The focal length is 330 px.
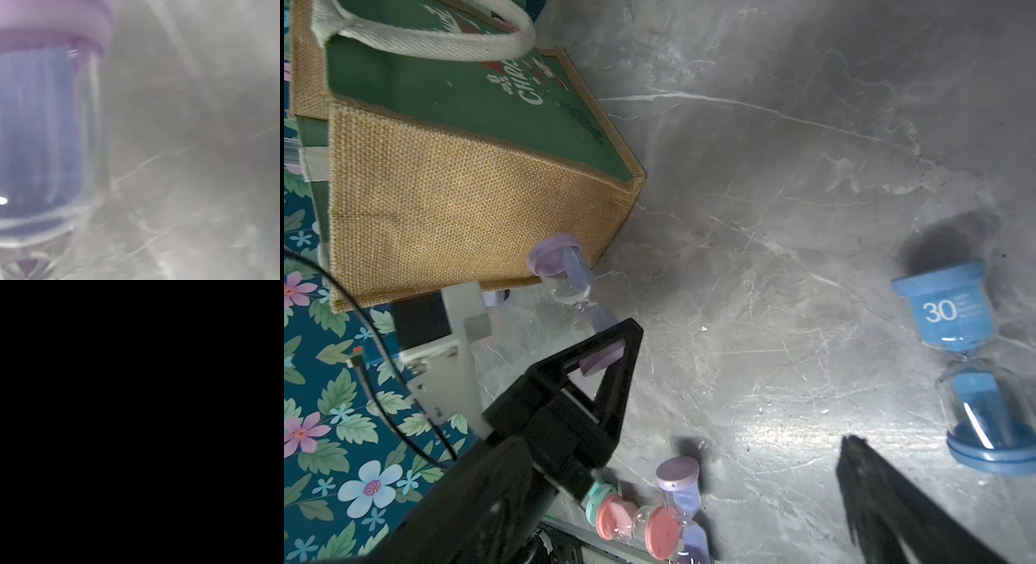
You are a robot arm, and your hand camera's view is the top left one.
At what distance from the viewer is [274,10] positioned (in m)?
0.296

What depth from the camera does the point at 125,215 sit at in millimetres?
200

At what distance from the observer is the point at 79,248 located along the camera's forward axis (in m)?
0.180

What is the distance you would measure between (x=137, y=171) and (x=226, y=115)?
0.082m

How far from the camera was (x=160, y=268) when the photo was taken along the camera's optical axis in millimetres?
207

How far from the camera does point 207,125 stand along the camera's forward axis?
24.5cm

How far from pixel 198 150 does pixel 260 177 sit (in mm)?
56

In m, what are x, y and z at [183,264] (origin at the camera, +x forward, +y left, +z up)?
(0.216, -0.027, -0.075)

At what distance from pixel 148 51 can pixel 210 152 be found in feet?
0.246

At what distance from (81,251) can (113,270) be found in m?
0.023

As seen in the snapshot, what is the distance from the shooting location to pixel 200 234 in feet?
0.745

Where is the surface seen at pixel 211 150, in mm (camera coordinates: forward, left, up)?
(243, -45, -8)

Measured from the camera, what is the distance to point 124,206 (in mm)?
200

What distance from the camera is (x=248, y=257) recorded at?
24.6cm

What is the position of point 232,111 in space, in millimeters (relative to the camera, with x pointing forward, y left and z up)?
(259, -60, 16)

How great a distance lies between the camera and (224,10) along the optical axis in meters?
0.269

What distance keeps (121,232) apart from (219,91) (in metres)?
0.118

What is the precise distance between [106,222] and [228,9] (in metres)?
0.169
